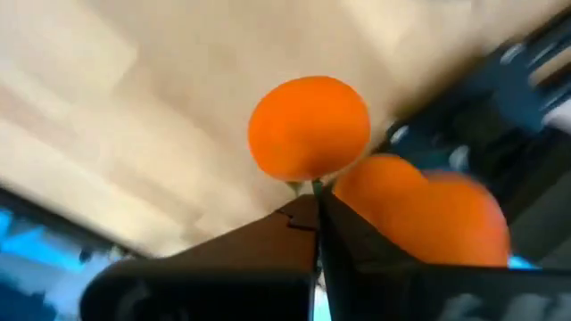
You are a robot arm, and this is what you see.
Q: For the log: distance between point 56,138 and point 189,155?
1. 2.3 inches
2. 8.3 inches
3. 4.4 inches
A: 3
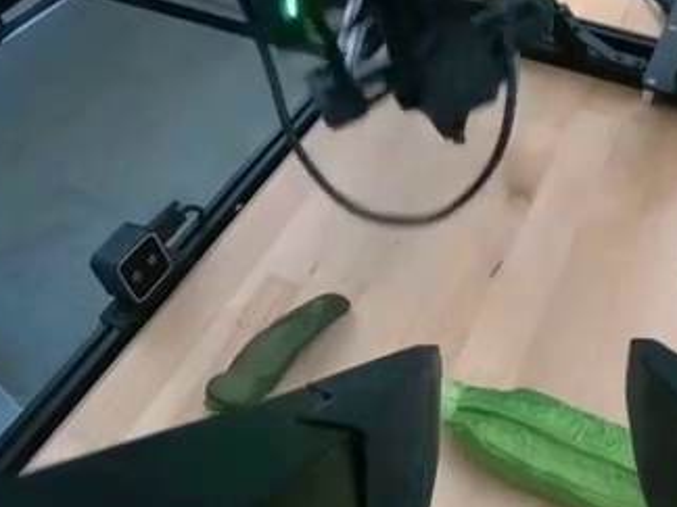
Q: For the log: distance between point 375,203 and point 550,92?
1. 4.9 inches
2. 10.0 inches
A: 2
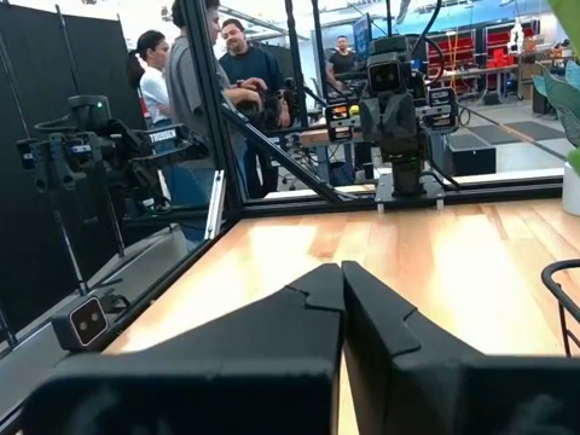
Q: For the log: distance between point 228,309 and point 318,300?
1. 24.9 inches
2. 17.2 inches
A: 2
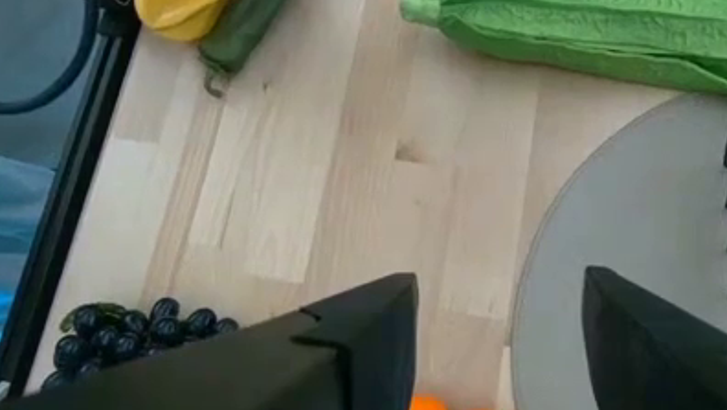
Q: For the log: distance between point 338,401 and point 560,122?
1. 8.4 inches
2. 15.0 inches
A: 2
